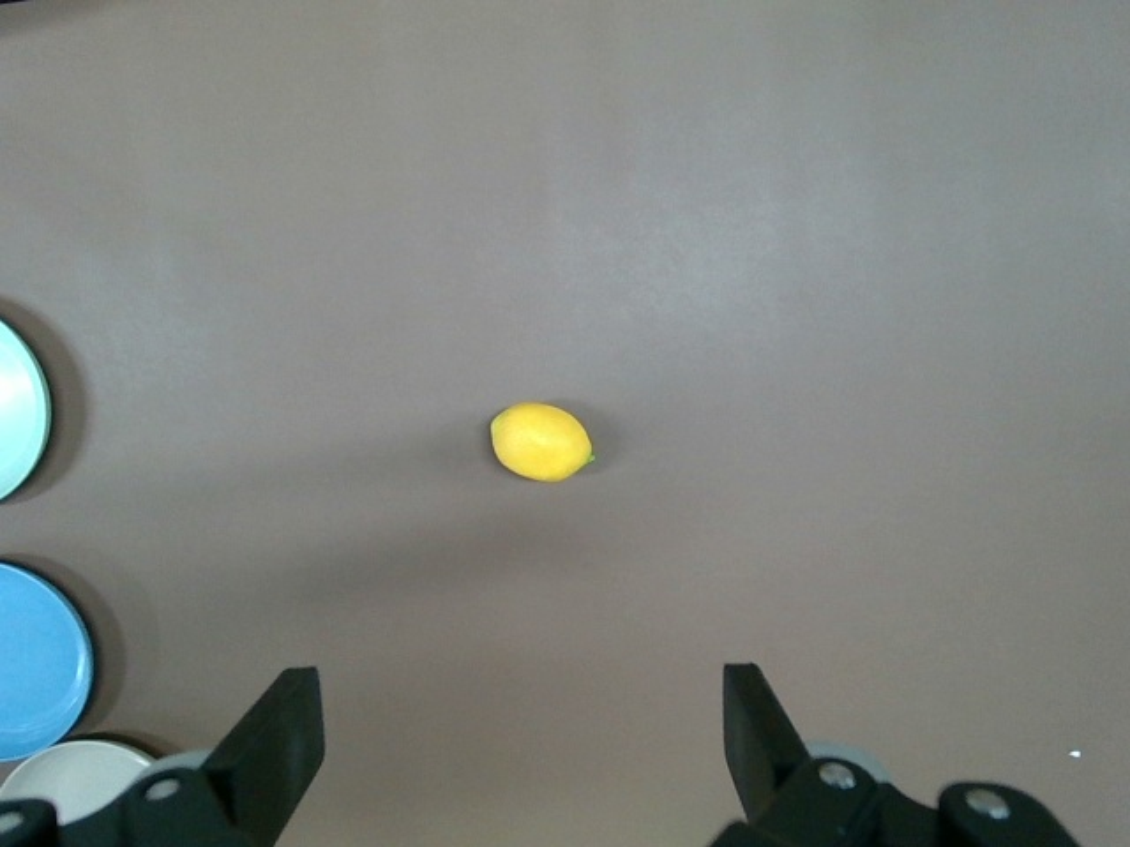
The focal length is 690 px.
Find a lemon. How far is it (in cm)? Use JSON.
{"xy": [539, 440], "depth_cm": 55.7}
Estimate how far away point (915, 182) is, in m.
0.563
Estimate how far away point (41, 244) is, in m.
0.603
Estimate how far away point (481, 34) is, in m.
0.563
